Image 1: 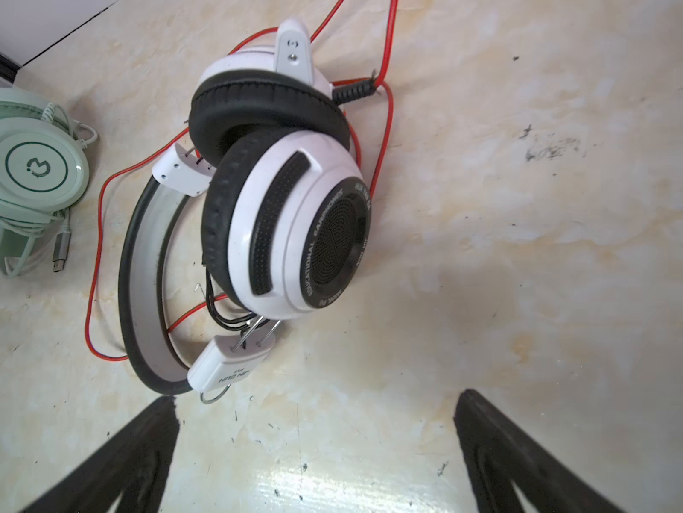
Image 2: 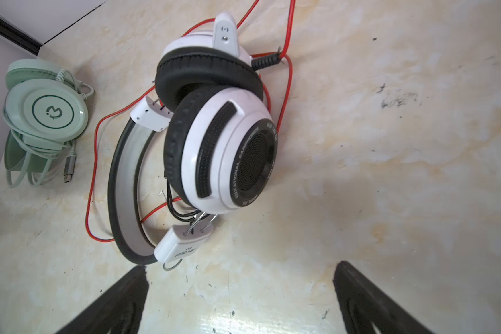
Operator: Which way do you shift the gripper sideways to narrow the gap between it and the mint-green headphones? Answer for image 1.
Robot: left
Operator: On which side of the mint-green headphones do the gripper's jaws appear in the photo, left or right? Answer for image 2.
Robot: right
